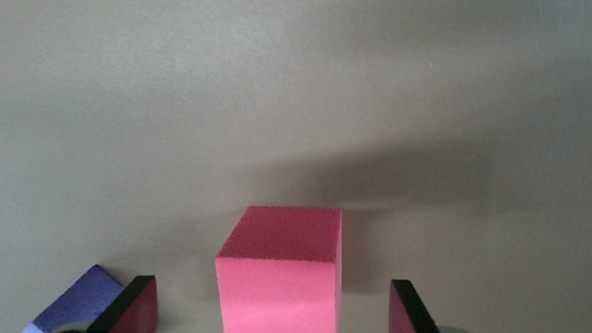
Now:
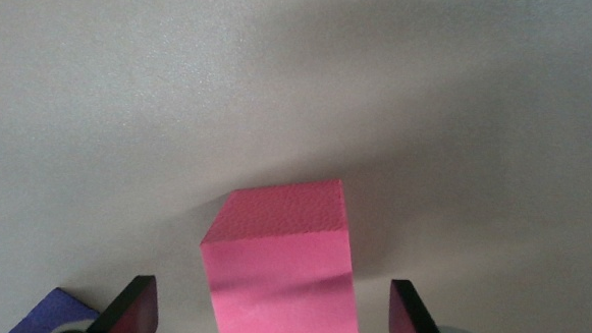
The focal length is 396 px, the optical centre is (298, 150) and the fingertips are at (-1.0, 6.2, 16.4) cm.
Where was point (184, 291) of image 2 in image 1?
[200, 283]
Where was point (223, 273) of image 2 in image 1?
[231, 283]
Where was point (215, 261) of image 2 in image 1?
[225, 273]
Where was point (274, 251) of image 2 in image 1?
[273, 271]
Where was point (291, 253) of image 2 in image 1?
[288, 275]
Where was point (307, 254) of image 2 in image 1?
[300, 277]
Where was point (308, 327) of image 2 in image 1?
out of view
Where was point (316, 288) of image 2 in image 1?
[305, 305]
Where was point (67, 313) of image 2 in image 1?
[103, 287]
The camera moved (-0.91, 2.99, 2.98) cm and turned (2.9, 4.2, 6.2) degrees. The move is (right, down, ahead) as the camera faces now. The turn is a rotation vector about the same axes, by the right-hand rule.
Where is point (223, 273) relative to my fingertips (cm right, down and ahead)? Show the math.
In image 1: (231, 283)
Lens distortion: small
Without the rotation = (231, 283) rotated by (-2.9, -4.2, -6.2) degrees = (216, 316)
Parallax in y = 316 - 273 = 43 px
Pixels from centre = 316 - 150 = 166 px
Depth = (focal length * move down - pixels from centre * move ahead) / parallax = (396 * 2.99 - 166 * 2.98) / 43 = (1184.04 - 494.68) / 43 = 689.36 / 43 = 16.0 cm
Right of the camera = (x - centre x) * depth / focal length = (223 - 298) * 16.0 / 396 = -3.0 cm
Down from the camera = (y - centre y) * depth / focal length = (273 - 150) * 16.0 / 396 = 5.0 cm
From the fingertips = (right, down, depth) - fingertips = (-3.0, 5.0, 16.0) - (-1.0, 6.2, 16.4) = (-2.0, -1.2, -0.4) cm
Would closing now pinch that exact spot? maybe
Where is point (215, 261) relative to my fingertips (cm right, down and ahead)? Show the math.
In image 1: (225, 273)
Lens distortion: small
Without the rotation = (225, 273) rotated by (-2.9, -4.2, -6.2) degrees = (208, 306)
Parallax in y = 306 - 261 = 45 px
Pixels from centre = 306 - 150 = 156 px
Depth = (focal length * move down - pixels from centre * move ahead) / parallax = (396 * 2.99 - 156 * 2.98) / 45 = (1184.04 - 464.88) / 45 = 719.16 / 45 = 16.0 cm
Right of the camera = (x - centre x) * depth / focal length = (215 - 298) * 16.0 / 396 = -3.4 cm
Down from the camera = (y - centre y) * depth / focal length = (261 - 150) * 16.0 / 396 = 4.5 cm
From the fingertips = (right, down, depth) - fingertips = (-3.4, 4.5, 16.0) - (-1.0, 6.2, 16.4) = (-2.4, -1.7, -0.4) cm
Would closing now pinch that exact spot? no
